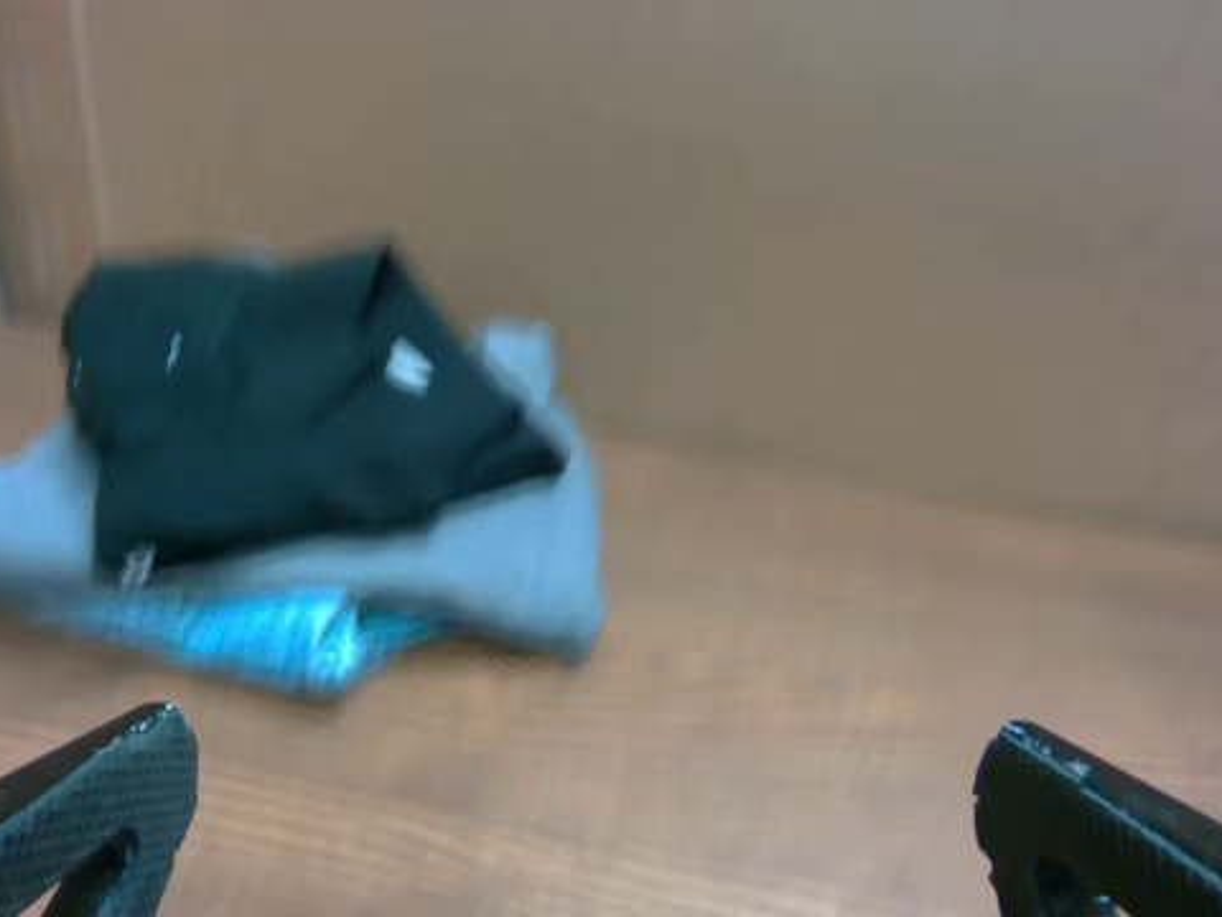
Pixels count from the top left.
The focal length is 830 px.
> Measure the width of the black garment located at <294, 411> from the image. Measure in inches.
7.3
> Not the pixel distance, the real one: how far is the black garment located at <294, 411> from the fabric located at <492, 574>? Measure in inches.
4.5
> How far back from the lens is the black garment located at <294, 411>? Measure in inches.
14.4
